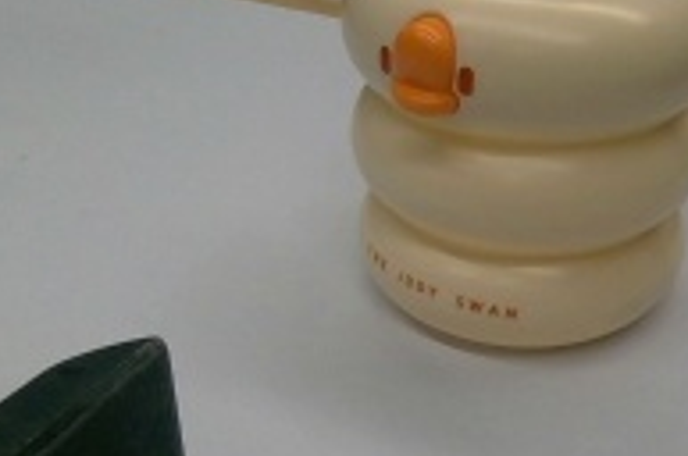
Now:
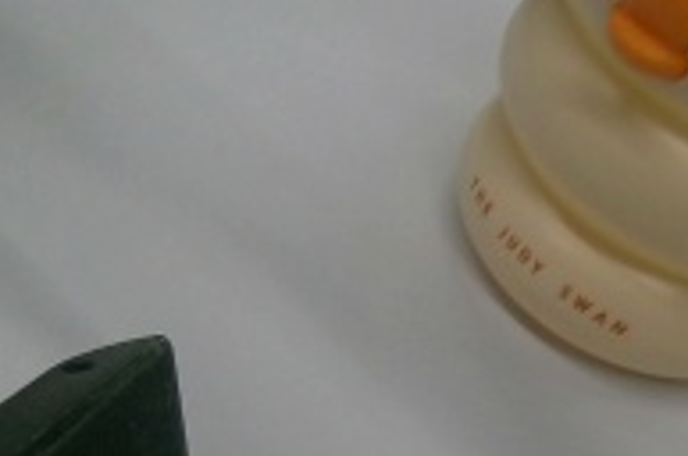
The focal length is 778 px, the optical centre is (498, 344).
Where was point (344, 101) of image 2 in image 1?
[266, 233]
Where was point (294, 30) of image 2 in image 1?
[214, 196]
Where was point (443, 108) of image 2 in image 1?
[349, 211]
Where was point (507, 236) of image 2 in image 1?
[405, 278]
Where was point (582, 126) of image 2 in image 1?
[414, 172]
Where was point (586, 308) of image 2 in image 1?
[480, 308]
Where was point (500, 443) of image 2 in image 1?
[449, 435]
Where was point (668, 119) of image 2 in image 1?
[468, 141]
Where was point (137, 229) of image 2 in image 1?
hidden
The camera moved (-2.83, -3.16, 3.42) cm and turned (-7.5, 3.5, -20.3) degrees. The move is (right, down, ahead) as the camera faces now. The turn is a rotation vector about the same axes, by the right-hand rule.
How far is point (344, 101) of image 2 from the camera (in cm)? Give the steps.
In image 1: (266, 233)
Lens distortion: small
Without the rotation = (266, 233) rotated by (7.5, -3.5, 20.3) degrees = (280, 38)
Disparity in x = 280 - 344 = -64 px
Pixels from centre = 280 - 498 = -218 px
Depth = (focal length * move right - pixels from centre * move ahead) / disparity = (778 * (-2.83) - (-218) * 3.42) / (-64) = (-2201.74 - (-745.56)) / (-64) = -1456.18 / (-64) = 22.8 cm
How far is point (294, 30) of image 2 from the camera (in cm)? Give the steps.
In image 1: (214, 196)
Lens distortion: small
Without the rotation = (214, 196) rotated by (7.5, -3.5, 20.3) degrees = (239, -21)
Disparity in x = 239 - 294 = -55 px
Pixels from centre = 239 - 498 = -259 px
Depth = (focal length * move right - pixels from centre * move ahead) / disparity = (778 * (-2.83) - (-259) * 3.42) / (-55) = (-2201.74 - (-885.78)) / (-55) = -1315.96 / (-55) = 23.9 cm
